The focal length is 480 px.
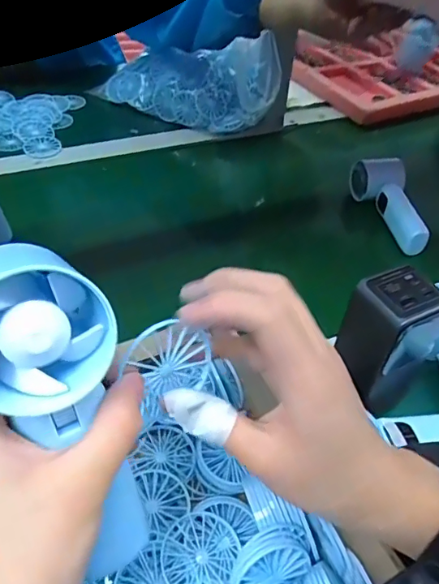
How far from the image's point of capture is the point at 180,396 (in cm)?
22.1

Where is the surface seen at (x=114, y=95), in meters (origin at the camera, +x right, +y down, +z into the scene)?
(-0.176, -0.329, 0.801)

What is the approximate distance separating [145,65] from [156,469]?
663 mm

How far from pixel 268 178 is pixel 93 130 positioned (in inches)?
12.60

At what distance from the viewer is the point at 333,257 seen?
719 mm

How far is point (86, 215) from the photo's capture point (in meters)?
0.90

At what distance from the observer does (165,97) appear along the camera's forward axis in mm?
756

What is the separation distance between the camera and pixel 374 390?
1.180 feet

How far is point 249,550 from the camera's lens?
11.31 inches

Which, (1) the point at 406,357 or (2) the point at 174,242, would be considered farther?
(2) the point at 174,242

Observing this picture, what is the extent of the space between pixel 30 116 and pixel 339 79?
54.1 centimetres

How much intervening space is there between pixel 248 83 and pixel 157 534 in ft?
2.14

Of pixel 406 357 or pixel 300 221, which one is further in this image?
pixel 300 221

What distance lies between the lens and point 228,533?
312 millimetres

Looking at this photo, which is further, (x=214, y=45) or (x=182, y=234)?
(x=182, y=234)

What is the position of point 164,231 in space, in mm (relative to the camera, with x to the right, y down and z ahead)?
(-99, -109, 864)

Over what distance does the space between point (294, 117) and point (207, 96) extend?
0.16 meters

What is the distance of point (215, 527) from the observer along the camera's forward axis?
0.31m

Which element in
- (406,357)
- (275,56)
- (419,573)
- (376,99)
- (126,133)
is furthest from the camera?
(376,99)

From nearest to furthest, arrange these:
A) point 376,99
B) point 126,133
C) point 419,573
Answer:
point 419,573
point 126,133
point 376,99

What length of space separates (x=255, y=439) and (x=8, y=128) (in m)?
0.67

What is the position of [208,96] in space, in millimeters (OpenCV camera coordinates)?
(-16, -295, 721)

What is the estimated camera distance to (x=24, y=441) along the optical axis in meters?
0.18
